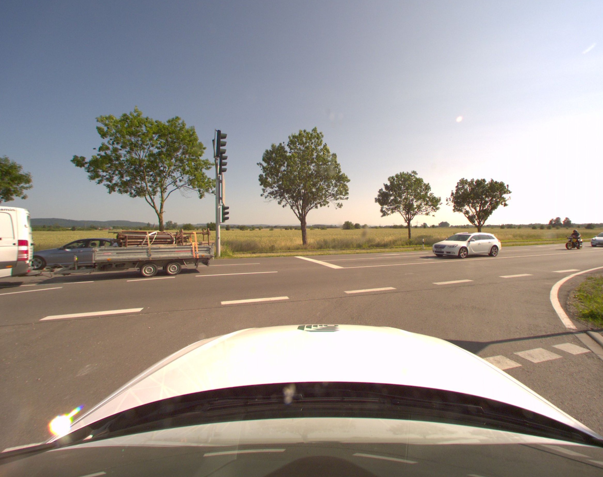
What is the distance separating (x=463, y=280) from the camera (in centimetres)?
777

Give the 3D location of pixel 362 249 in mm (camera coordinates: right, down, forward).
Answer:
(6144, 1099, 24588)

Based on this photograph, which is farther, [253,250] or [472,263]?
[253,250]

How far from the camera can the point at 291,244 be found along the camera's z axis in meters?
27.6

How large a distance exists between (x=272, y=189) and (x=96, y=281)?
60.6 feet

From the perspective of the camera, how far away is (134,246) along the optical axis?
9.23m

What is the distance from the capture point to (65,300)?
6144 millimetres

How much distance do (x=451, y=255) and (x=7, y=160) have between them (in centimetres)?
3587

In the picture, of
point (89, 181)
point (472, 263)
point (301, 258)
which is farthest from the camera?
point (89, 181)

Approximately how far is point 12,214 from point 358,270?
35.7 feet

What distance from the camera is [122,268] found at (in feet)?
30.1

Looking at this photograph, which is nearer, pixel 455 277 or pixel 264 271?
pixel 455 277

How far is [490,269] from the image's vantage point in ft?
32.5

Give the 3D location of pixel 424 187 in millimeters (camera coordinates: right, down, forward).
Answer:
(15962, -6600, 31399)

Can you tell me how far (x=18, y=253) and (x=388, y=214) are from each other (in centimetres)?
3521

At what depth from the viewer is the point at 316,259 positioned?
14592 millimetres

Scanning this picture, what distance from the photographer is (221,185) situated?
55.4 ft

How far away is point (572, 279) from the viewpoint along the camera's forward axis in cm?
755

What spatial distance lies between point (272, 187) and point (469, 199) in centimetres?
3008

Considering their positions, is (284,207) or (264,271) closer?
(264,271)

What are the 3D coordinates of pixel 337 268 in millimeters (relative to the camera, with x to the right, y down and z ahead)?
(1581, 1249, 10630)

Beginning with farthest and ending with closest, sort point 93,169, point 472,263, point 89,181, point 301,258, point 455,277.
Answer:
point 89,181, point 93,169, point 301,258, point 472,263, point 455,277

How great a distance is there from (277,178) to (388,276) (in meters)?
20.2
